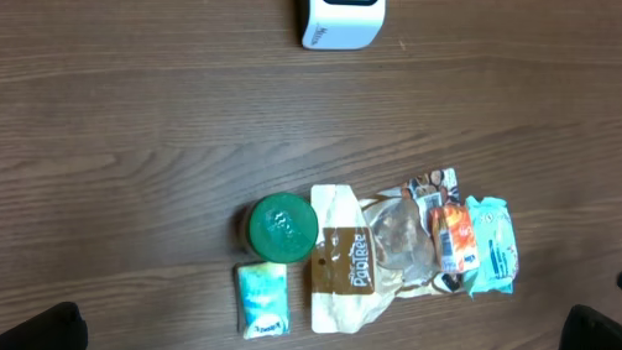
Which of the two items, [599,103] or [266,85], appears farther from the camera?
[599,103]

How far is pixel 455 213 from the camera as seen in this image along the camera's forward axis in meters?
0.470

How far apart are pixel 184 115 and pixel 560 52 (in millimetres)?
559

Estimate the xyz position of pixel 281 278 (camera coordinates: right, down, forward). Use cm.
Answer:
(-3.1, 10.9, 41.7)

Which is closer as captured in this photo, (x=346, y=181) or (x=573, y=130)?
(x=346, y=181)

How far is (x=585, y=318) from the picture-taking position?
0.278 feet

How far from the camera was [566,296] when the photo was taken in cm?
55.7

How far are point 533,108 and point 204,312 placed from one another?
20.62 inches

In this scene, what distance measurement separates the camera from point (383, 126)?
509mm

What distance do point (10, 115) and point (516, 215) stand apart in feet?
2.005

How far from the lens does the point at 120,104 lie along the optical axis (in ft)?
1.389

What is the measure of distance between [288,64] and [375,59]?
115 mm

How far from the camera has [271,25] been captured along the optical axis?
48.5cm

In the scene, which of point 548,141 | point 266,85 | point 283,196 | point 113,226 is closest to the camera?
point 283,196

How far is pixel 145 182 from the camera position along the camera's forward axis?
41.9 centimetres

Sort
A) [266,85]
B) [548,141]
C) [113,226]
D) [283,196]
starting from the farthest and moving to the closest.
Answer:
[548,141], [266,85], [113,226], [283,196]

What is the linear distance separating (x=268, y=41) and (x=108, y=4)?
7.00 inches

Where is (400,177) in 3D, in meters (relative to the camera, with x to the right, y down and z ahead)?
(0.111, 0.003, 0.505)

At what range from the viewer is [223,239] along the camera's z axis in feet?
1.422

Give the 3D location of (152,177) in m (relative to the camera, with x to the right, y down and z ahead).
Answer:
(-0.168, 0.003, 0.422)

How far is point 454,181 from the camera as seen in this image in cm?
50.6

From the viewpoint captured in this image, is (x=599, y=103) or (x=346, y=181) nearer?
(x=346, y=181)

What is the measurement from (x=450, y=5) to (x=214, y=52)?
336 mm
